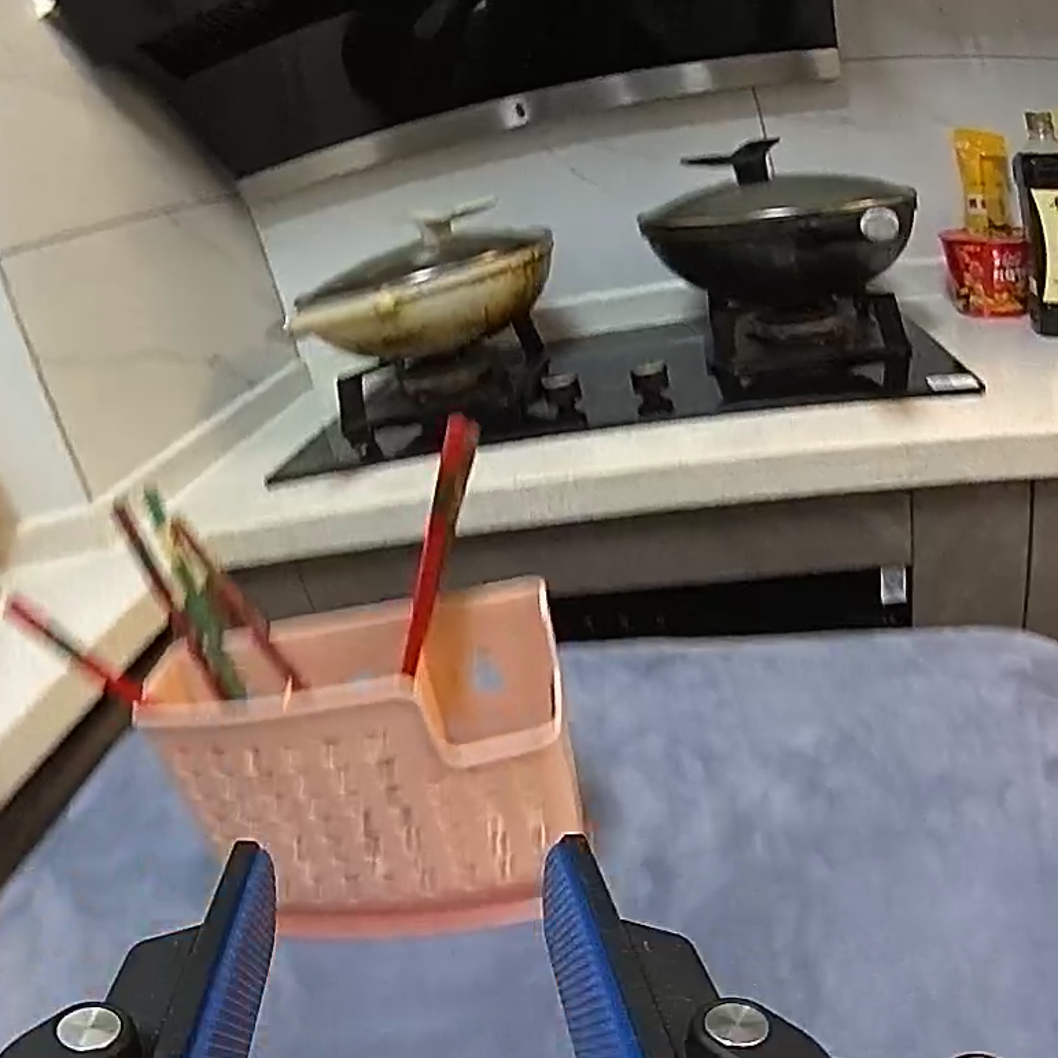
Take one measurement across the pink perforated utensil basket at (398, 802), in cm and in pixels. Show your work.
True size ~ 15.9 cm
Opposite edges: (333, 614), (389, 930)
Apparent size = sqrt((389 - 333)**2 + (930 - 614)**2) = 321 px
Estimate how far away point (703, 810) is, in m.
0.425
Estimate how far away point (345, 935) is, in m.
0.421
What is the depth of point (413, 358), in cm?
101.5
